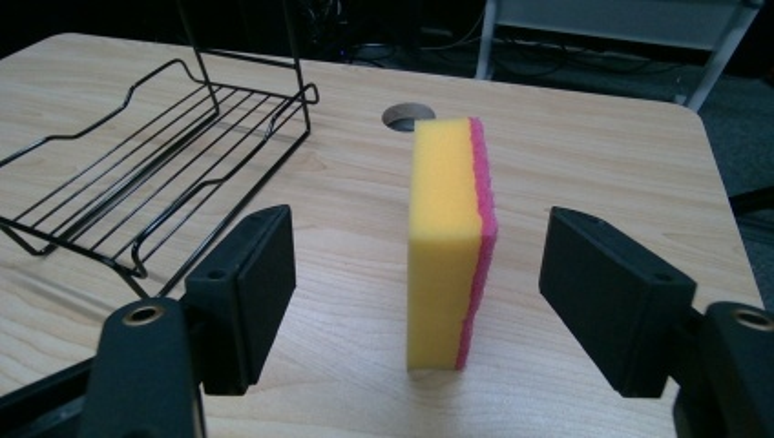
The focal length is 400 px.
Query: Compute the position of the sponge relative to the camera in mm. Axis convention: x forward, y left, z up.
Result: (133, -22, -2)
